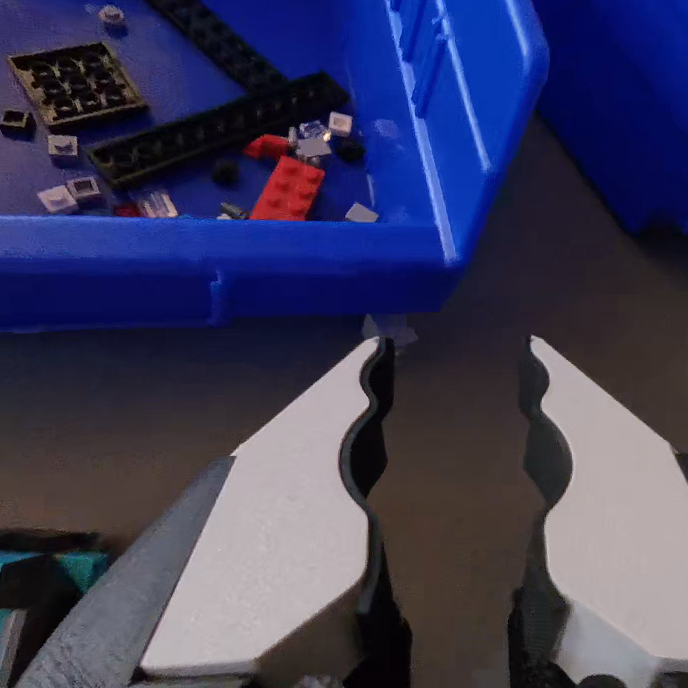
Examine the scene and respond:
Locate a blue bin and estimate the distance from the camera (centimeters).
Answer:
[125, 271], 14.1 centimeters

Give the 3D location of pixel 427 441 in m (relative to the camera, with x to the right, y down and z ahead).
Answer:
(0.029, 0.033, 0.181)

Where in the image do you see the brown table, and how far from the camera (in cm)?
[620, 313], 21.4 cm

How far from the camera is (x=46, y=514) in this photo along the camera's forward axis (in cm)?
16.3

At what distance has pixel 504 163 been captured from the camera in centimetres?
12.8

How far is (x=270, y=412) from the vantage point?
7.13 inches

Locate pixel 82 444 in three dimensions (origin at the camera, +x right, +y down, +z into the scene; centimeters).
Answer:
(-7.1, 3.0, 17.2)

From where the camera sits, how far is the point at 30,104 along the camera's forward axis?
0.732ft

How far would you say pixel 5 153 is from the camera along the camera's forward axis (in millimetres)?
213

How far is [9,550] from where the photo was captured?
0.441ft

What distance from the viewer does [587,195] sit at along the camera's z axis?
9.56 inches

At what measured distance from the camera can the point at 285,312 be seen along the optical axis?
16.4 cm

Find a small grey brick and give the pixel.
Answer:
(388, 328)

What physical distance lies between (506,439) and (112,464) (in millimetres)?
121
